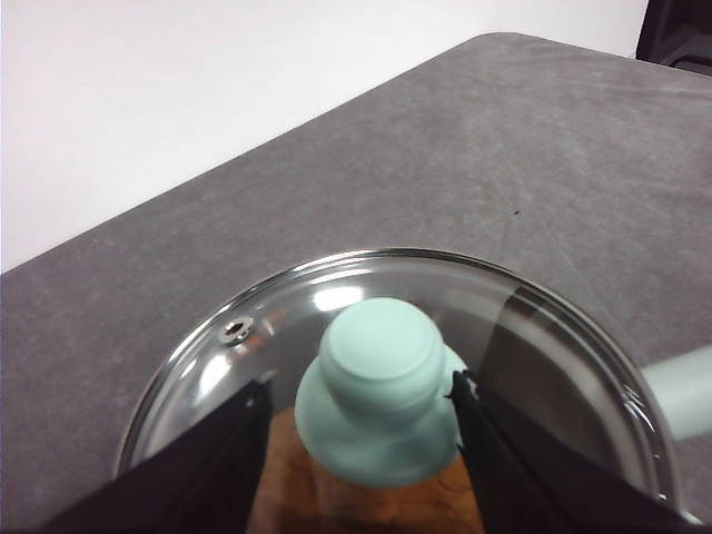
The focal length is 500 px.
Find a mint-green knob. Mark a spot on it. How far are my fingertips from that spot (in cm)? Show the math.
Where the fingertips would meet: pixel (368, 388), depth ≈ 12.3 cm
Mint-green knob: pixel (378, 379), depth ≈ 11.5 cm
Forward = object depth - fingertip depth = 11.5 - 12.3 = -0.8 cm
Right of the fingertips ≈ 0.2 cm
Down from the fingertips ≈ -0.4 cm
Distance = √(forward² + right² + down²) = √((-0.8)² + 0.2² + (-0.4)²) = 0.9 cm
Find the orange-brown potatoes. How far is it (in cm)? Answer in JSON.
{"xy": [284, 468], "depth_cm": 15.3}
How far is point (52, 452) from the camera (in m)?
0.311
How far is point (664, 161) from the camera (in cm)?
48.5
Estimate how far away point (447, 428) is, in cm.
12.6
